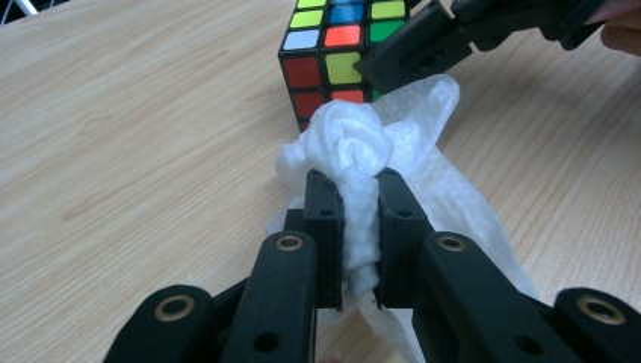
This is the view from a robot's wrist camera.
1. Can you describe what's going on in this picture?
A black gripper is pinching a knotted, crumpled piece of thin white material above a wood-grain table. Behind it is a colorful puzzle cube, with another black gripper-like part reaching in from the upper right. Part of a person's hand shows at the right edge.
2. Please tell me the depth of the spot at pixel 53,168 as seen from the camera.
183 mm
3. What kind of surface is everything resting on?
A light wood-grain tabletop.
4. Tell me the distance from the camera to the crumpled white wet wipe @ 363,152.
98 mm
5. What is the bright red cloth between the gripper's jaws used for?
The cloth is white, not red; its use isn't clear.
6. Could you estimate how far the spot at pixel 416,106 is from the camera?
121 mm
